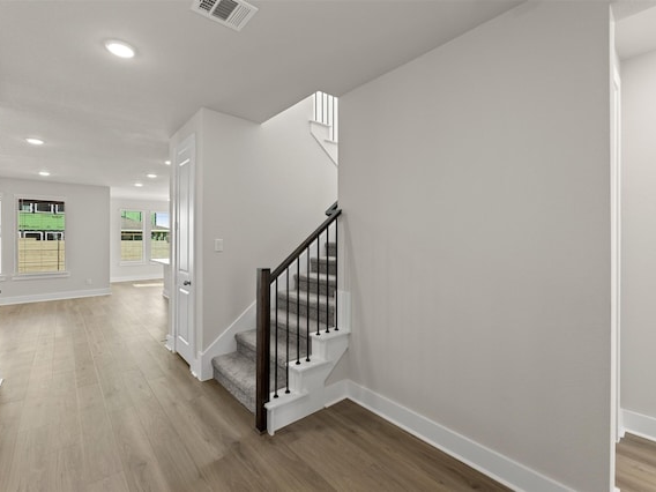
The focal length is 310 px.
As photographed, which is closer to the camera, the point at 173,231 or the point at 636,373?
the point at 636,373

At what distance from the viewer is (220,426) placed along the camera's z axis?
7.33ft

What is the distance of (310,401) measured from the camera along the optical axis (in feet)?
7.89

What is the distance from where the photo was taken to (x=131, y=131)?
363 cm

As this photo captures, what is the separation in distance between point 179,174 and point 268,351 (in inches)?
94.5

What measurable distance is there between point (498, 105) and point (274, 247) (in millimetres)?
2459

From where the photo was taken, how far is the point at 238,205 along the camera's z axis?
127 inches

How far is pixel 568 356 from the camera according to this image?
5.08 ft

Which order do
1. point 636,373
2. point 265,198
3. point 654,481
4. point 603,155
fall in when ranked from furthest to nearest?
point 265,198, point 636,373, point 654,481, point 603,155

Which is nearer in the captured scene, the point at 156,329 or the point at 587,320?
the point at 587,320

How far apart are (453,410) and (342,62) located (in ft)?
8.05

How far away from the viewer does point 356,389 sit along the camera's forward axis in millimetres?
2624

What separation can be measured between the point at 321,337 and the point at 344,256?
2.32 feet

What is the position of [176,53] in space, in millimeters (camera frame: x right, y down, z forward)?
(-1019, -1288, 2096)

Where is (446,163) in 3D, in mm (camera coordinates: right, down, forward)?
(759, -529, 2027)

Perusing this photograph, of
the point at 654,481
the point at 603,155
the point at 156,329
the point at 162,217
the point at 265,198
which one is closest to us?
the point at 603,155

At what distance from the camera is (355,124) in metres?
2.67

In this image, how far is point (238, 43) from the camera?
1.99m

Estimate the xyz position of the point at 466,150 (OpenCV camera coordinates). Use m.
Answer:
(0.84, -0.58, 1.93)

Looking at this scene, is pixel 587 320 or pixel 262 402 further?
pixel 262 402

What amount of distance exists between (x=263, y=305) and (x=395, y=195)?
1.25 metres

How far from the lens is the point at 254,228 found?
334 cm

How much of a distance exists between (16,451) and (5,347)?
2681 mm
